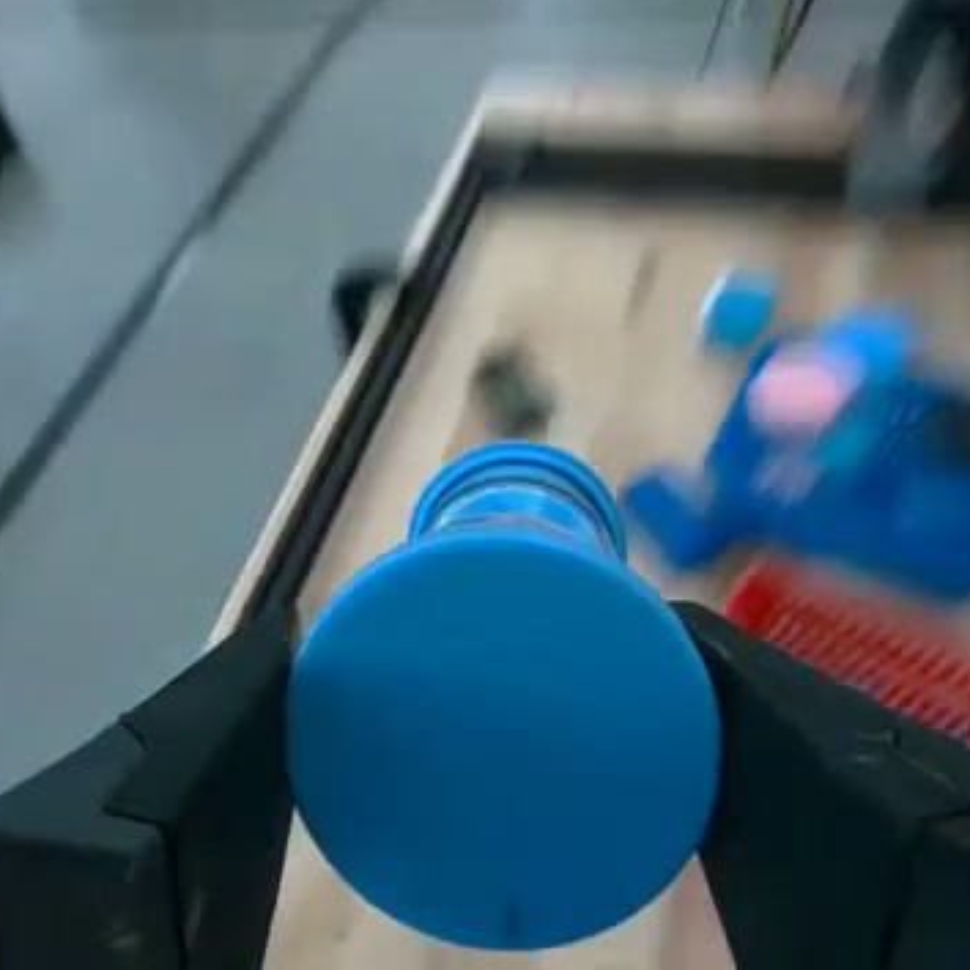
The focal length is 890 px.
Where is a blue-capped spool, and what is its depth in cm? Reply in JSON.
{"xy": [502, 722], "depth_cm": 8.2}
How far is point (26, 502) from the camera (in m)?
1.775
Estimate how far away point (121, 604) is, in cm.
158.2
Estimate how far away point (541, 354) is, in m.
0.600
